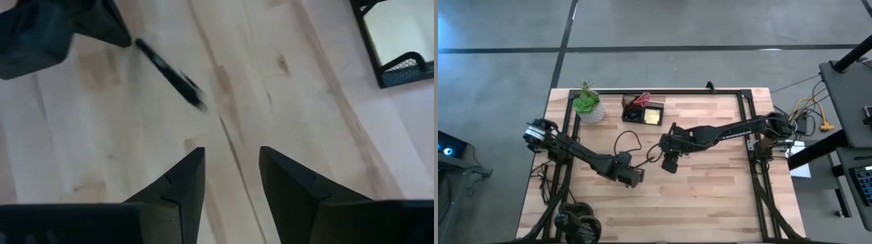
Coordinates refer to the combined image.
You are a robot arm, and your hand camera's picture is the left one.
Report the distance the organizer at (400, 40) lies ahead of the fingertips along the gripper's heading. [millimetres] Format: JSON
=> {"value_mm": 156}
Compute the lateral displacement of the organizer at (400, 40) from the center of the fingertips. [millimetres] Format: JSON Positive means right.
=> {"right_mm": 189}
